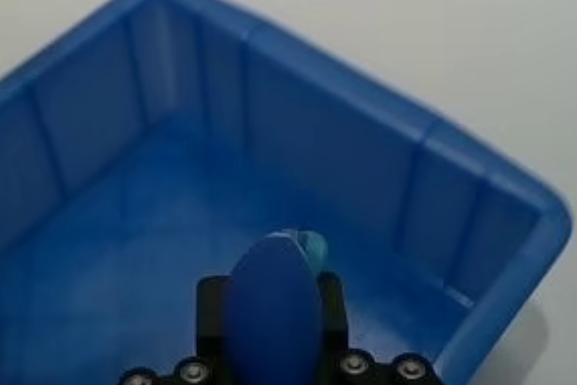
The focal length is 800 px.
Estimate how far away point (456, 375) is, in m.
0.215
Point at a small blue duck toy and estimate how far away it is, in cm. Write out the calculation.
Pixel: (274, 298)
Endpoints: (227, 343), (318, 347)
Size in the image = √((318 − 227)² + (347 − 343)²) = 91 px
Physical size ≈ 1.8 cm
Depth = focal length × physical size / size in the image = 800 × 1.8 / 91 = 15.8 cm
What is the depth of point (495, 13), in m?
0.406
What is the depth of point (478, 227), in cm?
26.7
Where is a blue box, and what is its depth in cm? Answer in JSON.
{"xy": [179, 130], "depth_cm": 35.3}
